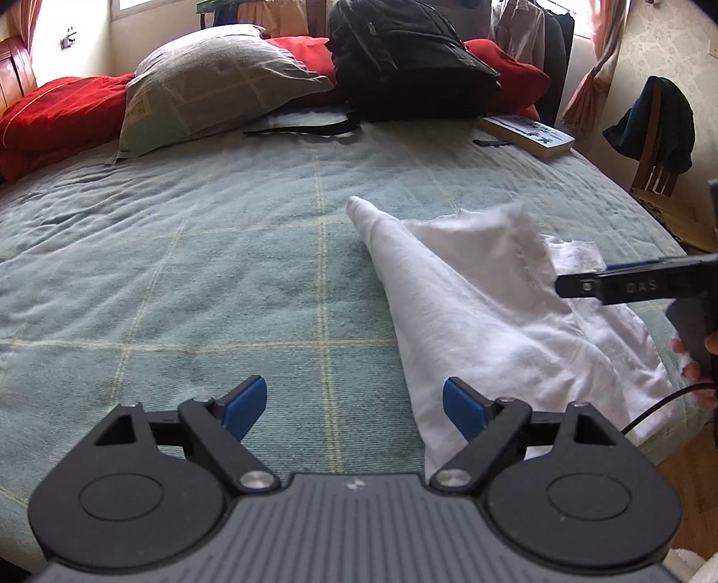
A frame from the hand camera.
Query: Camera-to-spot at (260, 152) range in cm? Leave out the unit.
Result: 48.4
Query: Find the depth of the spot at (79, 217). Answer in cm. Leave out the unit.
Result: 34.8
Query: Is the spot at (625, 394) out past 10 cm from the camera? (Y/N)
Result: Y
Query: In this picture, how far from the camera is the spot at (145, 515) in cm? Leave out the unit.
Result: 4.3
